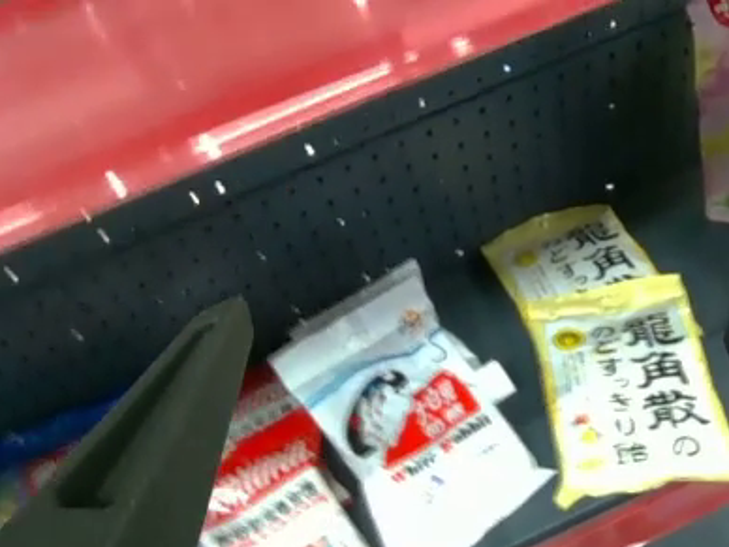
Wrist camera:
### After rotating the photo 90 degrees counterclockwise, is the yellow packet located at (641, 431) lower or higher than the red shelf lip?
A) higher
B) lower
A)

### If I drag the red shelf lip straight toward the yellow packet located at (641, 431), which way does it move in the image, left or right?
A) left
B) right
B)

### If the camera faces along -z, as in OpenGL, which would have the smaller z coordinate, the yellow packet located at (641, 431) or the red shelf lip?
A) the yellow packet
B) the red shelf lip
A)

